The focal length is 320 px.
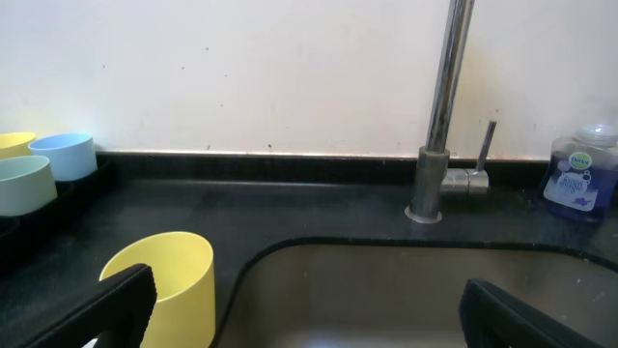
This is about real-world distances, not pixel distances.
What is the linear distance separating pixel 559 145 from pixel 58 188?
68.7cm

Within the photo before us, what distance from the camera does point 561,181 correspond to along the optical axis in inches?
16.98

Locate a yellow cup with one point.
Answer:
[158,284]

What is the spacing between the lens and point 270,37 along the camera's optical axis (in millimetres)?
443

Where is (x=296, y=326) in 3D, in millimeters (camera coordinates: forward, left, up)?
(388, 13, -183)

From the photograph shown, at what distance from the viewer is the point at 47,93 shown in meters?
0.483

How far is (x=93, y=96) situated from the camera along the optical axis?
0.483 m

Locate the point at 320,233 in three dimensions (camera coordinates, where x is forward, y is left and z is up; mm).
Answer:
(392, -16, -70)

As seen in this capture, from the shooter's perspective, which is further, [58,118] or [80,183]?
[58,118]

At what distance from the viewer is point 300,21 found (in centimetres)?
43.3

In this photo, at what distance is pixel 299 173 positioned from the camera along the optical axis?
1.669ft

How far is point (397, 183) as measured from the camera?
20.02 inches

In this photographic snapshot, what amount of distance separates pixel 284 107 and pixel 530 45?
0.359 m

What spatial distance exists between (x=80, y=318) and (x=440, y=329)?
437mm

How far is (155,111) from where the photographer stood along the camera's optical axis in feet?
1.611

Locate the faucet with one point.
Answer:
(443, 115)

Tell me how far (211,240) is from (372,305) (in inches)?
8.60

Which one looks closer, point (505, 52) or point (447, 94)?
point (447, 94)

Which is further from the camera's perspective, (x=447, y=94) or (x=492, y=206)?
(x=492, y=206)

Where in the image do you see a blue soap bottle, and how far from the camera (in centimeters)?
(582,174), 40.4 centimeters
